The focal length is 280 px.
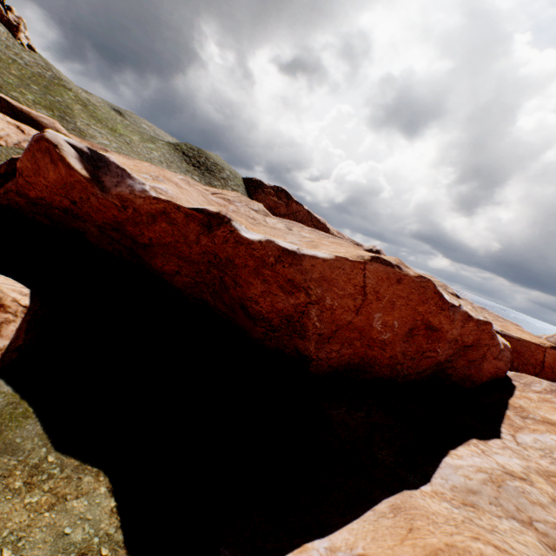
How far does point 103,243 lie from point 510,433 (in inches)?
1124

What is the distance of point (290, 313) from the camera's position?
15.3m

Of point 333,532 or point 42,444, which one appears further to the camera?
point 333,532

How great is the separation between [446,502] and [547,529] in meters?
3.46

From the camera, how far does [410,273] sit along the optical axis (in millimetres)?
16453

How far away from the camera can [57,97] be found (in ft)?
134

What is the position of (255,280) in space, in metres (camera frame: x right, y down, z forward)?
(-1.20, 0.12, 15.05)

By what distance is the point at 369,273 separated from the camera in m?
15.2

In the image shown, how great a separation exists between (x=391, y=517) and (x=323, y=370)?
8746 millimetres

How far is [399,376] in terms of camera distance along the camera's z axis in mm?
20250

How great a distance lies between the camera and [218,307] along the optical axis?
59.0ft

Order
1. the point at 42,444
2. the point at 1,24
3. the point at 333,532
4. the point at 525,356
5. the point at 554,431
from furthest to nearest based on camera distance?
the point at 1,24 > the point at 525,356 > the point at 554,431 > the point at 333,532 > the point at 42,444

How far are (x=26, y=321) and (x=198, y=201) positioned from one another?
1210cm

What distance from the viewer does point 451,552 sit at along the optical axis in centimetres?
820

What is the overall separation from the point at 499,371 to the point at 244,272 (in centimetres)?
2393

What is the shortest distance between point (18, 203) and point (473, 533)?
87.2ft

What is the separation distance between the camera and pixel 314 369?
1791 cm

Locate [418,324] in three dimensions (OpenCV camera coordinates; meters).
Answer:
(9.04, 3.00, 17.92)

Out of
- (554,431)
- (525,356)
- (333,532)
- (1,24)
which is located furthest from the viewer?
(1,24)

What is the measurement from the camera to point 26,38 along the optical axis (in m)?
51.8

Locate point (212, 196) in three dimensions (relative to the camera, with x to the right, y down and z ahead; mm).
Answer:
(-5463, -6766, 23156)

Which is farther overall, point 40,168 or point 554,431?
point 554,431

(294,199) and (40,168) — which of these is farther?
(294,199)
